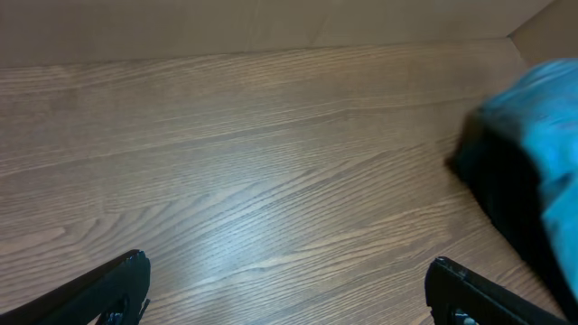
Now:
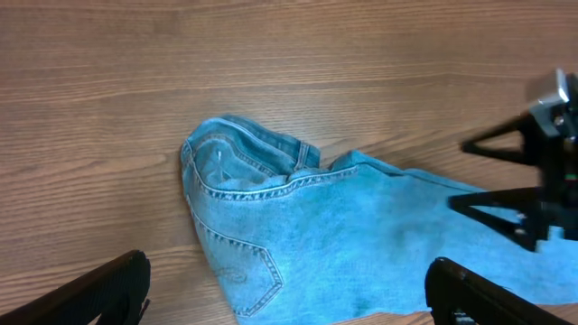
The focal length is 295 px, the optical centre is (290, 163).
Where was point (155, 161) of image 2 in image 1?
[53, 235]
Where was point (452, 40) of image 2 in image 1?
[345, 81]
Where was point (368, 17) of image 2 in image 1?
[264, 72]
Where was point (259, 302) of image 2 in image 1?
out of view
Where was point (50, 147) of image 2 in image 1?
out of view
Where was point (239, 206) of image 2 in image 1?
hidden
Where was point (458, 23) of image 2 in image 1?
[348, 66]
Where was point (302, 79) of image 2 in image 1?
[206, 134]
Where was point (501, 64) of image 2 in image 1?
[393, 95]
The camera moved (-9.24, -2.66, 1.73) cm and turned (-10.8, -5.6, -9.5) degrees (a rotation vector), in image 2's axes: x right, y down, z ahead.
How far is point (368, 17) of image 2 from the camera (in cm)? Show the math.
In image 1: (264, 72)
Lens distortion: small
Without the rotation = (264, 72) rotated by (10.8, 5.6, 9.5) degrees = (313, 6)
Disparity in x = 313 - 368 = -55 px
Pixels from centre = 313 - 290 = 23 px
Depth = (focal length * move right - pixels from centre * move ahead) / disparity = (295 * (-9.24) - 23 * 1.73) / (-55) = (-2725.8 - 39.79) / (-55) = -2765.59 / (-55) = 50.3 cm
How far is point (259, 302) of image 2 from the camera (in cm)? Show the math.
In image 1: out of view, so can't triangulate
Estimated depth ~ 36.3 cm
